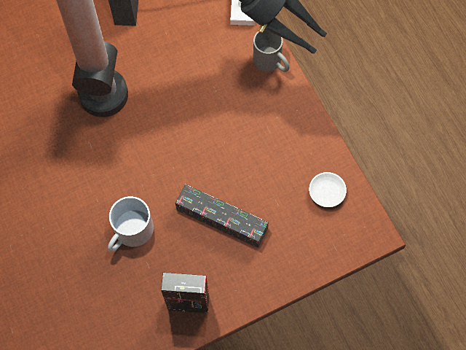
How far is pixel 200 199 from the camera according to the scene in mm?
1917

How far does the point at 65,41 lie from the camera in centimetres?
210.8

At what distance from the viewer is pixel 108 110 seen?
6.584 feet

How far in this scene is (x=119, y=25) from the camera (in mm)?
2120

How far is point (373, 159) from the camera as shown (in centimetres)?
275.1

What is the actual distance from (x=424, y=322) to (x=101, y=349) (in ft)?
3.60

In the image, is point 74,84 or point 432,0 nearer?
point 74,84

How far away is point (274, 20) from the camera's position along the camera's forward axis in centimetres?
167.6

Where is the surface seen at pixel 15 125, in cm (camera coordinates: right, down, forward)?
(-49.4, -11.3, 203.1)

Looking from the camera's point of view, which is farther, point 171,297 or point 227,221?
point 227,221

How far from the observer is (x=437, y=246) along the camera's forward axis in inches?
104.27

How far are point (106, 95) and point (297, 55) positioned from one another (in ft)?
3.42

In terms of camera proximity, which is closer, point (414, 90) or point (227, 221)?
point (227, 221)

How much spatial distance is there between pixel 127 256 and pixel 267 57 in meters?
0.54

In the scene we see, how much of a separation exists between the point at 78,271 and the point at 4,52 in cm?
57.1

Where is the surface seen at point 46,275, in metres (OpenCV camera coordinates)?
(-0.398, 0.213, 1.903)

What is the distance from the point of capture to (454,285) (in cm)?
260.5
